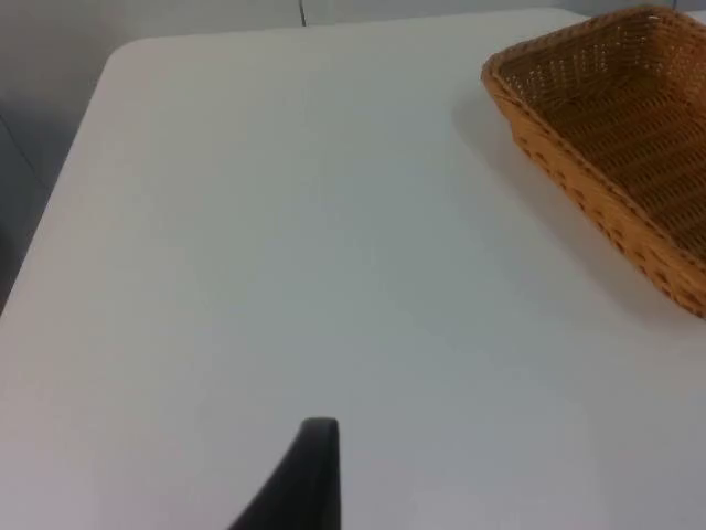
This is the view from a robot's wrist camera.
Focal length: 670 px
distance from camera to point 399,147? Tell me briefly.
The camera is 601 millimeters from point 399,147.

Need depth of point 279,106 from the camera. Tell me briefly.
That's 652 millimeters.

Could you estimate how much farther point 512,202 is from the camera than point 136,402? Tell me briefly.
About 92 millimeters.

Measured from the camera, is point 386,263 farther than point 34,483? Return a boolean.
True

Quick one: depth of point 688,452? Tell me briefly.
Roughly 406 millimeters.

